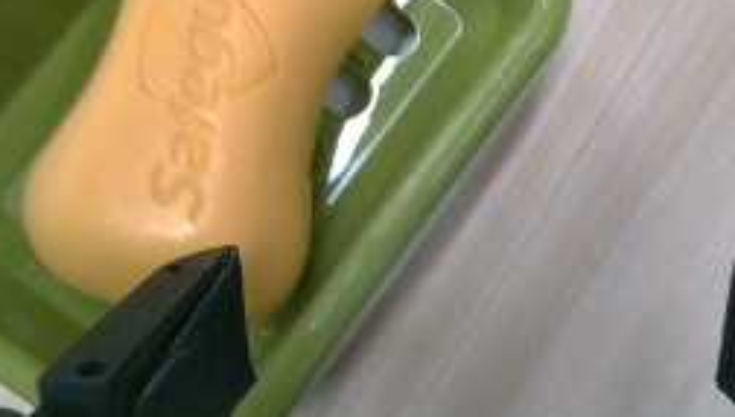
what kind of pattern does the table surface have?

pale, streaky wood grain

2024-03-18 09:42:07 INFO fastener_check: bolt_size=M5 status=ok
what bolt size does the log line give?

the log line gives a bolt size of M5.

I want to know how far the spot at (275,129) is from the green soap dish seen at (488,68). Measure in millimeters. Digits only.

41

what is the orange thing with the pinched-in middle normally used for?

it's used for washing your hands and body.

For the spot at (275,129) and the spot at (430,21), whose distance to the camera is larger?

spot at (430,21)

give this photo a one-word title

soap

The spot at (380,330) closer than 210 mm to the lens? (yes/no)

Yes

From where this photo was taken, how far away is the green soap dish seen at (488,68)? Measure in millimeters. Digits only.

119

